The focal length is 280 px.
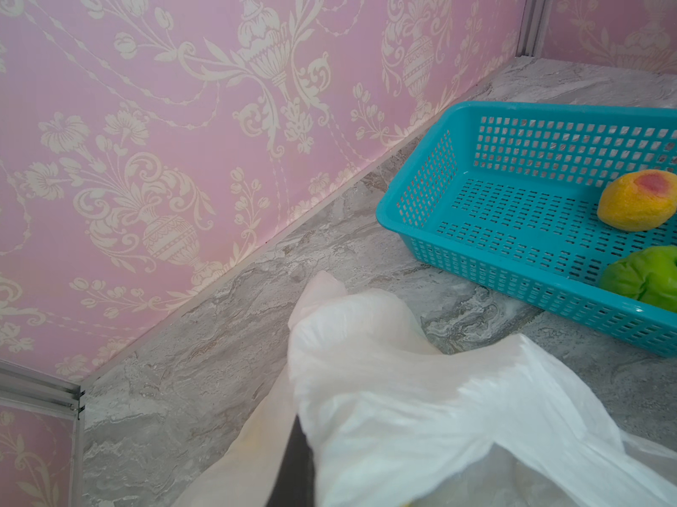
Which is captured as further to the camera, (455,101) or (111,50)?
(455,101)

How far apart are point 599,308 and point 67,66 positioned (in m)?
0.61

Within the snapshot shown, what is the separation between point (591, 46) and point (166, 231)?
0.95 meters

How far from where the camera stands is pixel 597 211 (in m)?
0.42

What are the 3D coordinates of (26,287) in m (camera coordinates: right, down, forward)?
(-0.457, 0.046, 0.382)

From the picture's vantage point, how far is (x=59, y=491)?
416 millimetres

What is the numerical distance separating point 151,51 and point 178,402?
0.46 m

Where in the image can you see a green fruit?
[657,279]

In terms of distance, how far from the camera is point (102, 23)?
29.7cm

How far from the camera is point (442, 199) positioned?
510mm

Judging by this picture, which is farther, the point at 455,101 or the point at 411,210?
the point at 455,101

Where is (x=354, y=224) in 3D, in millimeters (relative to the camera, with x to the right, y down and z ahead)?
(28, -50, 533)

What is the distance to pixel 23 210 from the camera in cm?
33.8

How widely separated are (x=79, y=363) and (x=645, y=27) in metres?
1.22

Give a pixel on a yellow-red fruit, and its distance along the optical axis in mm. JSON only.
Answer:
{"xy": [640, 200], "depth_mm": 369}

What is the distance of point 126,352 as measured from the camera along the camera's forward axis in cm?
50.2

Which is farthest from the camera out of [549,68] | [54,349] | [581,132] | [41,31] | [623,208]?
[549,68]

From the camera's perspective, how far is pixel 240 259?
0.57m

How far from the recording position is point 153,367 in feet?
1.53

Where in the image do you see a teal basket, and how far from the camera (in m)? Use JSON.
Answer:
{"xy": [397, 211], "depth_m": 0.424}
